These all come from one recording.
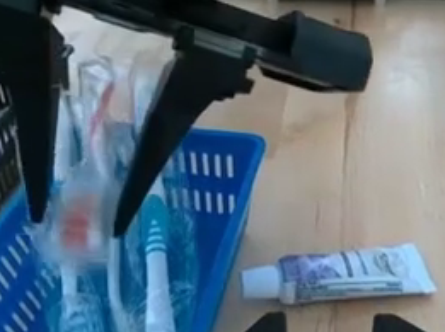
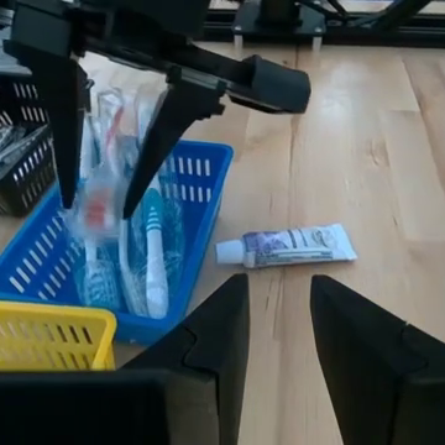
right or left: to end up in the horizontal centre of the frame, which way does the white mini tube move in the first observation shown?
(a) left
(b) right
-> (a)
